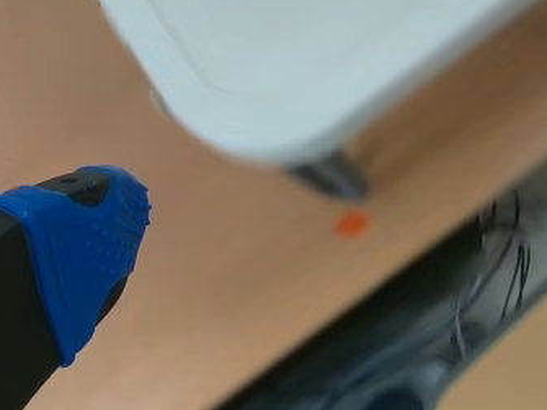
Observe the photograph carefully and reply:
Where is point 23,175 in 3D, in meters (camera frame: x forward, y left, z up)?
(0.605, 0.225, 0.028)

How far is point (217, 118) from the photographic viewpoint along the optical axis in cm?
29.6

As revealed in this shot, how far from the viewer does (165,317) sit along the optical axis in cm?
54.0

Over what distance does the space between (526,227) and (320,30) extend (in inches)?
33.69

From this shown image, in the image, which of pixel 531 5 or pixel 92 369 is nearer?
pixel 531 5

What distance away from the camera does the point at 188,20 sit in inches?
12.13

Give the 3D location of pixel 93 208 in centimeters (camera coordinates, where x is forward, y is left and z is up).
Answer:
(10.1, 2.7, 0.0)

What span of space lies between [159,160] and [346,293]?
0.200 m

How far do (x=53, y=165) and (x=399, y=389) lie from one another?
721 millimetres

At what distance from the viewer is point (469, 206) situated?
47.2cm

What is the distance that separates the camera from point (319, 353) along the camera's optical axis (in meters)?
1.133

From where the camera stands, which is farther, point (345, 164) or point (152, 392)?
point (152, 392)

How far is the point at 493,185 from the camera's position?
46.8 centimetres

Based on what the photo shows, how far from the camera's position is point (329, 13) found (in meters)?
0.290

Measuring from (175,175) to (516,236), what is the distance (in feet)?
2.297

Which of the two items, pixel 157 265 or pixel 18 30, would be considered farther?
pixel 18 30

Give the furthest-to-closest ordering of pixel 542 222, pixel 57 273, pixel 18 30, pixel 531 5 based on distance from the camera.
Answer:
1. pixel 542 222
2. pixel 18 30
3. pixel 531 5
4. pixel 57 273

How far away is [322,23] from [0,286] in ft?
0.765

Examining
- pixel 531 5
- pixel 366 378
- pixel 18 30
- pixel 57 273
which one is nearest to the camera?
pixel 57 273

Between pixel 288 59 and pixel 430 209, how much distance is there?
0.230 metres

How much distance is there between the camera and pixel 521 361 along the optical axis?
0.437 meters

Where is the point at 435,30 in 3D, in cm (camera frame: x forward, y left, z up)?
(27.5, -7.1, 7.7)

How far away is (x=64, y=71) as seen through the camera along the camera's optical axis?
2.003ft
